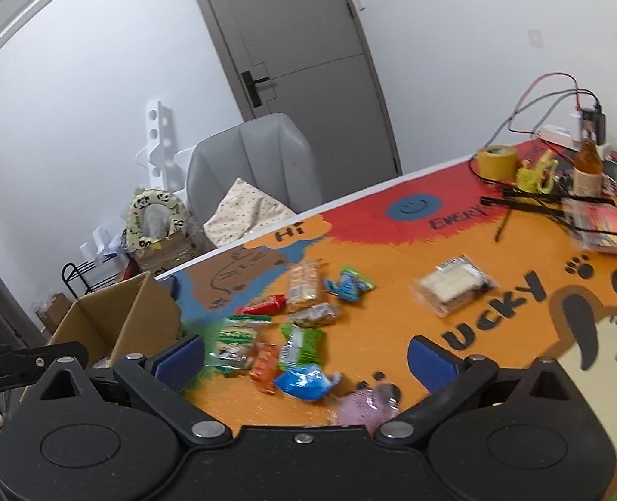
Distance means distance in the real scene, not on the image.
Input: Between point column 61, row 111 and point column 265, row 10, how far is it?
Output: about 1.41 m
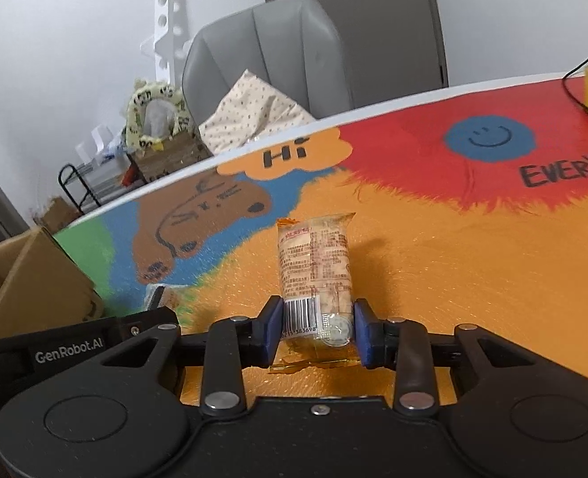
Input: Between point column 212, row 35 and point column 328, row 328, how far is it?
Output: about 0.94 m
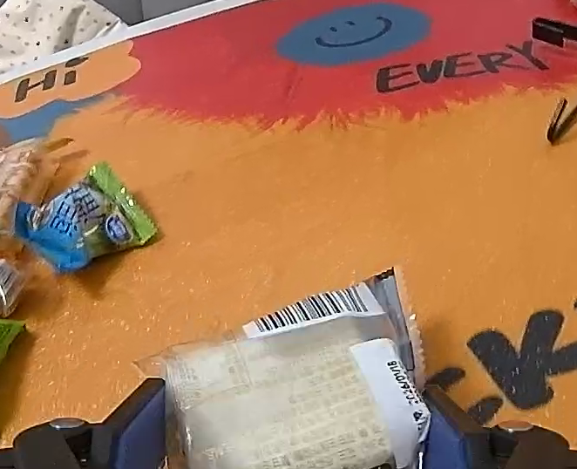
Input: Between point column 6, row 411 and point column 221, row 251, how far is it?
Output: about 0.10 m
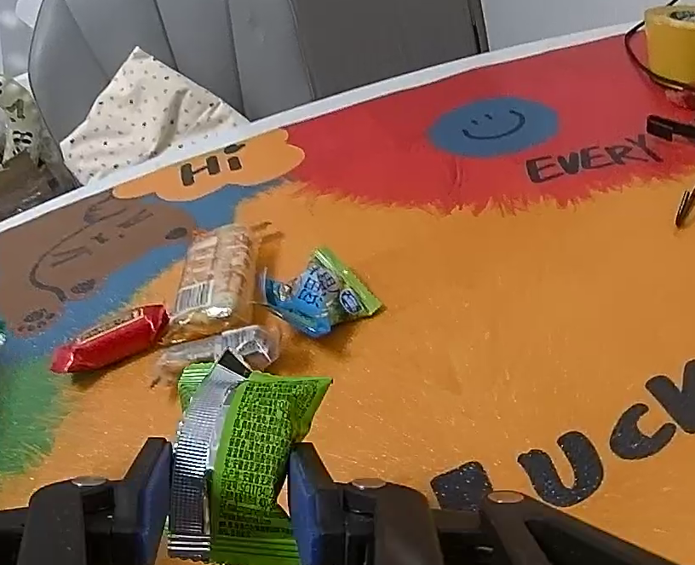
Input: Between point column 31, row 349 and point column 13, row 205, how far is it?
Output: about 1.46 m
